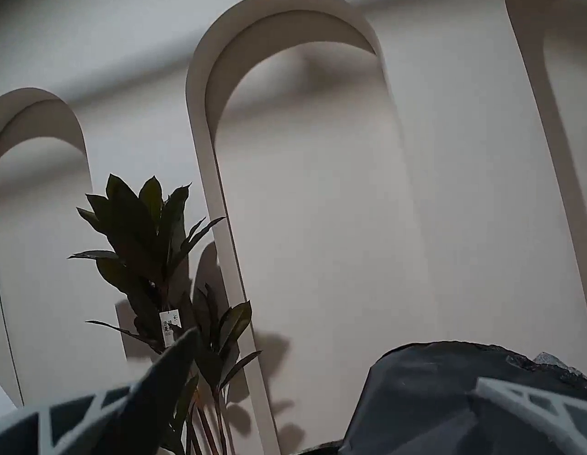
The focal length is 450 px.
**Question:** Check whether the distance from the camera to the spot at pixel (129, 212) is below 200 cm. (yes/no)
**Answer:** Yes

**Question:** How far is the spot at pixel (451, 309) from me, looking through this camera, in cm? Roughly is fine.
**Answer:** 155

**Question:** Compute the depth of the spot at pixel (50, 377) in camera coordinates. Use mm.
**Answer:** 2091

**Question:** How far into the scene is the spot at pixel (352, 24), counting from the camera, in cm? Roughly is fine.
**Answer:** 185

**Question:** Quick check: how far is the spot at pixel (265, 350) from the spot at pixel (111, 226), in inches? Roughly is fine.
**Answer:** 32

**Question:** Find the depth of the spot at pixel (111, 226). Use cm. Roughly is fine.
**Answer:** 149

